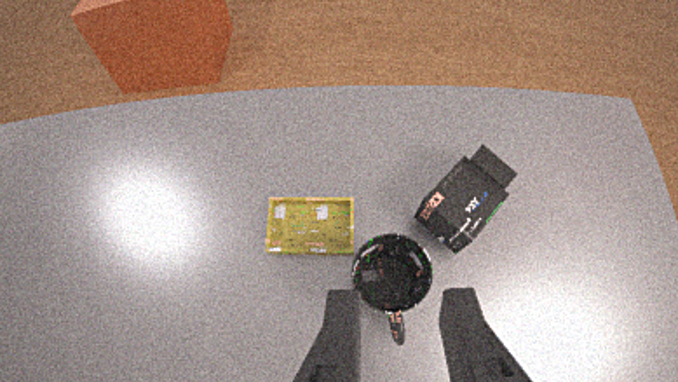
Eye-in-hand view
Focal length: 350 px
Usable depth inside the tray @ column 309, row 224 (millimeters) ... 14
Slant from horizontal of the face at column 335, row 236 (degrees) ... 0
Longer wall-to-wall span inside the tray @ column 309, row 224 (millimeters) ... 110
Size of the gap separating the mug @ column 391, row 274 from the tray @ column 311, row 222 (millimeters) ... 16
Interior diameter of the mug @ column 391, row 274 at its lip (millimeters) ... 87
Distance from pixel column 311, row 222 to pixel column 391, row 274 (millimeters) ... 132
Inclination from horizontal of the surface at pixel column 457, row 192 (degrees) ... 0
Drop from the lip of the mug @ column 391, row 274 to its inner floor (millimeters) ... 91
